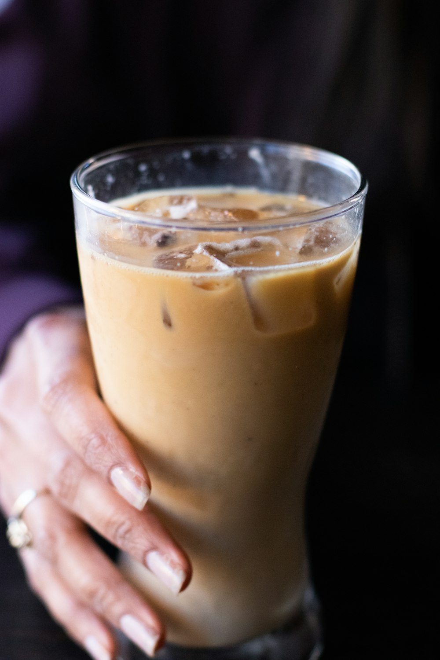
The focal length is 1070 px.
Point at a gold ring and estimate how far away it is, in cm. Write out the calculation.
Position in the image: (16, 522)
Endpoints: (14, 547), (30, 488)
Size in the image = √((30 - 14)² + (547 - 488)²) = 61 px
Physical size ≈ 2.0 cm
Depth = focal length × physical size / size in the image = 1070 × 2.0 / 61 = 35.1 cm
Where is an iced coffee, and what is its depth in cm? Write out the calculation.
Position in the image: (222, 382)
Endpoints: (212, 187), (232, 643)
Size in the image = √((232 - 212)² + (643 - 187)²) = 456 px
Physical size ≈ 12.7 cm
Depth = focal length × physical size / size in the image = 1070 × 12.7 / 456 = 29.8 cm
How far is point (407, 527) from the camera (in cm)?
38.1
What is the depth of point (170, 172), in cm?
35.9
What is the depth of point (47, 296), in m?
0.405
